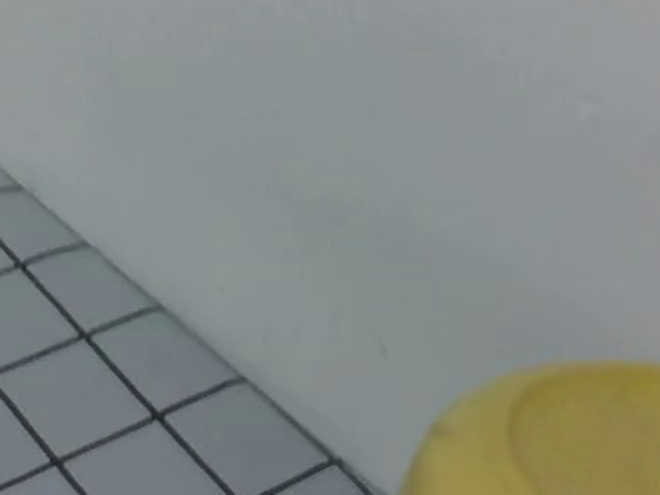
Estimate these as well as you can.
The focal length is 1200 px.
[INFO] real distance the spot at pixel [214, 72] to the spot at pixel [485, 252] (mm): 113
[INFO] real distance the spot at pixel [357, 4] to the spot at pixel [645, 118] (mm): 90
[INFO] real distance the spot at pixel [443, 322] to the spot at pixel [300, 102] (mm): 81
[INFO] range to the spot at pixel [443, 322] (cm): 37.2
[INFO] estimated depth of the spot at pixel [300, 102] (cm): 37.7
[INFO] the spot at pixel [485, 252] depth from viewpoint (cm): 34.9
